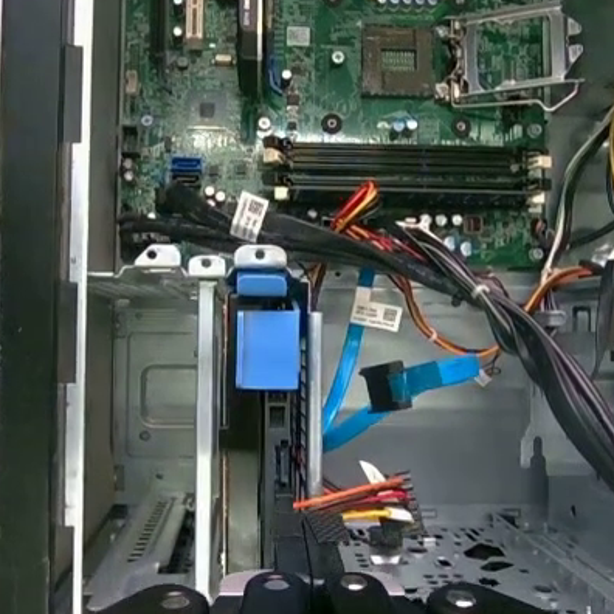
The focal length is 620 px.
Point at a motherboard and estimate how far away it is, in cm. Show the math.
Position in the image: (307, 62)
Edge pixels: (123, 89), (548, 98)
Apparent size = sqrt((548 - 123)^2 + (98 - 89)^2) = 425 px
Actual size: about 24.0 cm
Distance = focal length * actual size / apparent size = 620 * 24.0 / 425 = 35.0 cm
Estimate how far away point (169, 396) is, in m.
0.357
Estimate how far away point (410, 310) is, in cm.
33.1
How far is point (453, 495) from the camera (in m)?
0.363
